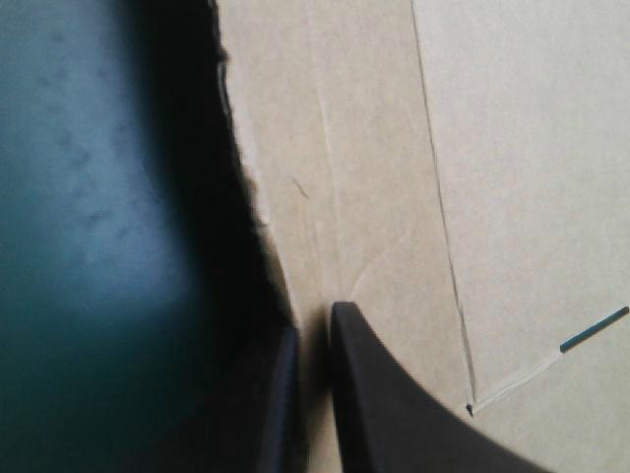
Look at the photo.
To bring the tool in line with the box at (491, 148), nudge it right.
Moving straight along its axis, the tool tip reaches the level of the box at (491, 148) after 9.1 cm.
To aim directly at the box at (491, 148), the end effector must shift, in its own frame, up.
